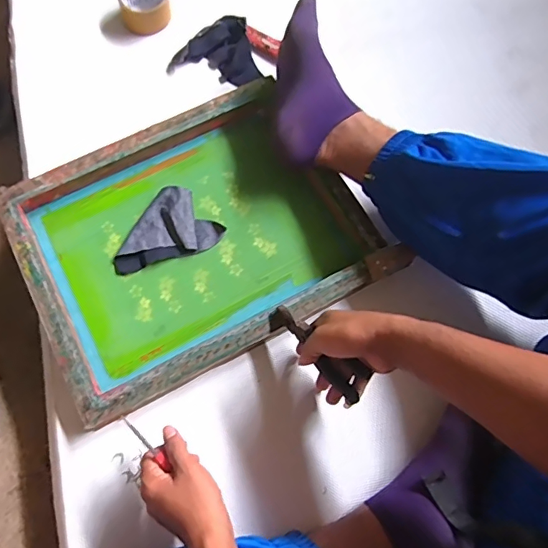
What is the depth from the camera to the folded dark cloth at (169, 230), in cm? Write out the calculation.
Edges: (115, 271), (192, 197)
Physical size across the view: about 15.4 cm
Size in the image = sqrt((192 - 115)^2 + (271 - 197)^2) = 107 px
Focal length: about 490 px
Depth = focal length * physical size / size in the image = 490 * 15.4 / 107 = 70.5 cm
